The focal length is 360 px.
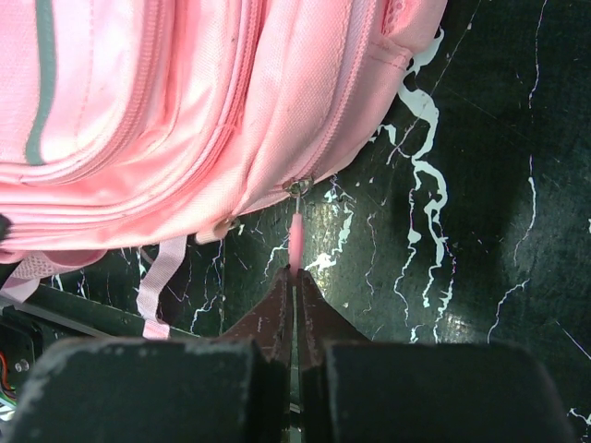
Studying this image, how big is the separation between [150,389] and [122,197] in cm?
13.0

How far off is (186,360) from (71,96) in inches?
5.37

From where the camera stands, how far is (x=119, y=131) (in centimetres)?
12.9

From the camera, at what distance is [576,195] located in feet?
0.54

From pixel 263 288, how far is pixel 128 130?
146 millimetres

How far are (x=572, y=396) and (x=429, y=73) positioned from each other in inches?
6.98

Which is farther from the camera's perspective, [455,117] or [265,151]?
[455,117]

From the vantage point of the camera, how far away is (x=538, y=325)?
0.18m

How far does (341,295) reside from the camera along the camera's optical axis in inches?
8.81

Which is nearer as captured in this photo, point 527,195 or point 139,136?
point 139,136

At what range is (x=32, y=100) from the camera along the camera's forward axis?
0.446 ft

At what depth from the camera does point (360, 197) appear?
0.688 feet

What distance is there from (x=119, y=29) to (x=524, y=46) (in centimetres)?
17.3

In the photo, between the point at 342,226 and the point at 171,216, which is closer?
the point at 171,216

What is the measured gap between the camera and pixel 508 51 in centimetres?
16.9

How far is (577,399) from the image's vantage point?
0.18 metres

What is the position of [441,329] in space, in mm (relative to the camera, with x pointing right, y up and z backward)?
(79, -58, -201)

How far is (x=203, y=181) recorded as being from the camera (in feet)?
0.46

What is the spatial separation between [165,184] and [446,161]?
0.453 feet

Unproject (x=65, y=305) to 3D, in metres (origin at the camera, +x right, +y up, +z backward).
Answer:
(-0.232, -0.080, -0.355)

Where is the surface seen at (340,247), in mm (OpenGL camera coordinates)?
(25, -14, -220)

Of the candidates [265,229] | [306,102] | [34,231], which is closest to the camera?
[306,102]

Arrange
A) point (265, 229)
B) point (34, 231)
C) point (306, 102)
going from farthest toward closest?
point (265, 229) > point (34, 231) > point (306, 102)
